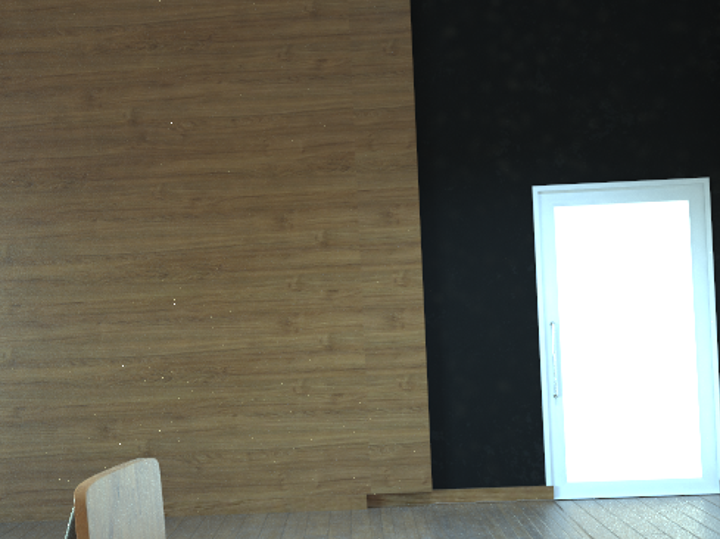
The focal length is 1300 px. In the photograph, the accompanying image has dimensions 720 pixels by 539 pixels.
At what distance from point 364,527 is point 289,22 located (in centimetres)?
347

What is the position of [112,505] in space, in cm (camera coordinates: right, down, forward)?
(-38, 36, 196)

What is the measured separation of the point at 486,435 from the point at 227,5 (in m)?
3.47

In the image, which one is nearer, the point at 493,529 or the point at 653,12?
the point at 493,529

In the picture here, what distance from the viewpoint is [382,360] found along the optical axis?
29.4 ft

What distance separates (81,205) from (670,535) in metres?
4.43

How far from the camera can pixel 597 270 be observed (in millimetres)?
9114

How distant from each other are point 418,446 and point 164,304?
6.59 ft

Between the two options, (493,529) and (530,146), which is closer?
(493,529)

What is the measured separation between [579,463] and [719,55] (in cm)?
296

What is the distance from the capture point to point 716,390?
29.7 feet

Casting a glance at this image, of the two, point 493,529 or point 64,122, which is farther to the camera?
point 64,122

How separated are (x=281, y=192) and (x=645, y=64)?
2.65 metres

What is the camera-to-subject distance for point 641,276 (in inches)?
359

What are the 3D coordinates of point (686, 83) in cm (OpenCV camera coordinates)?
(223, -127, 913)

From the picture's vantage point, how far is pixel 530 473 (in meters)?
9.04

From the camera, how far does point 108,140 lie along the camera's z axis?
899cm

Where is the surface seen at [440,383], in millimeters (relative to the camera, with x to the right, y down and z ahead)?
(556, 790, 9051)

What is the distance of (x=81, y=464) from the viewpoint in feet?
29.3

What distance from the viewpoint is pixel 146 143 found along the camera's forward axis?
899 centimetres

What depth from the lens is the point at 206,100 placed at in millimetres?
9004
